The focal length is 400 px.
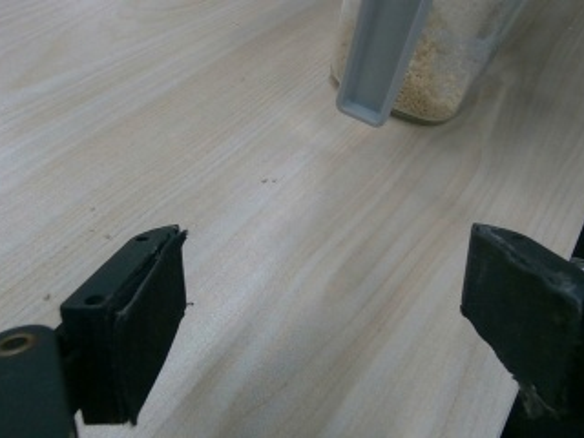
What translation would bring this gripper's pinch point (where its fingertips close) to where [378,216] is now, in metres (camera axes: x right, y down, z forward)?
(0.025, -0.009, 0.049)

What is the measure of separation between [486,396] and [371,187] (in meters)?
0.089

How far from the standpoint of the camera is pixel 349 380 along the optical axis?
0.125 m

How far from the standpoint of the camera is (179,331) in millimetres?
129

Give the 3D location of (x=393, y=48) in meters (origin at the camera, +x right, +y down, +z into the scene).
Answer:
(0.035, -0.059, 0.137)

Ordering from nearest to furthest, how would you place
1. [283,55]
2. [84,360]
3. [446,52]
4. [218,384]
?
[84,360]
[218,384]
[446,52]
[283,55]

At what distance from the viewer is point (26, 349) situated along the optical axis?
6.0 cm

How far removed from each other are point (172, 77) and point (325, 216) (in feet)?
0.358

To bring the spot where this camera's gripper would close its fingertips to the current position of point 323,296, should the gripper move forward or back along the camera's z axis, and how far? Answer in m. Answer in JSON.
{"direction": "forward", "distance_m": 0.027}

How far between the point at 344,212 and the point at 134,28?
0.162 m

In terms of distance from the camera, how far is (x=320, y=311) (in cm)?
13.7

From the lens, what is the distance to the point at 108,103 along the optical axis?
18.5 cm

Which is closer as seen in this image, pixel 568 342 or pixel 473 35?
pixel 568 342

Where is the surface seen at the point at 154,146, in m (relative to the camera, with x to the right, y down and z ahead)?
(-0.060, -0.031, 0.172)

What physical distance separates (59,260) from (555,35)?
1.033ft

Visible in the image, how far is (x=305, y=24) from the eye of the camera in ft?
0.782

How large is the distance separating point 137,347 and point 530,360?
0.072 meters

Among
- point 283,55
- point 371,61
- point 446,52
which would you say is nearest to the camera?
point 371,61

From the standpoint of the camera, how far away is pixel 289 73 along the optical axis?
21.0cm

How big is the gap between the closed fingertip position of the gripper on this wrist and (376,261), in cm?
4.4

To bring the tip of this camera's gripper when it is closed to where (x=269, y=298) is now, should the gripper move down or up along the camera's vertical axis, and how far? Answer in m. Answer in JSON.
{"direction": "down", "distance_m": 0.020}

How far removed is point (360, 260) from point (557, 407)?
0.087 m

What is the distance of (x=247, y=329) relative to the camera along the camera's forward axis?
5.16 inches

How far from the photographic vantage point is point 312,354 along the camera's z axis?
0.129 metres

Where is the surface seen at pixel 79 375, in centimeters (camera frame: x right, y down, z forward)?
(-3.5, 2.5, 6.4)

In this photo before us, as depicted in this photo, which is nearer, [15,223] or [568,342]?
[568,342]
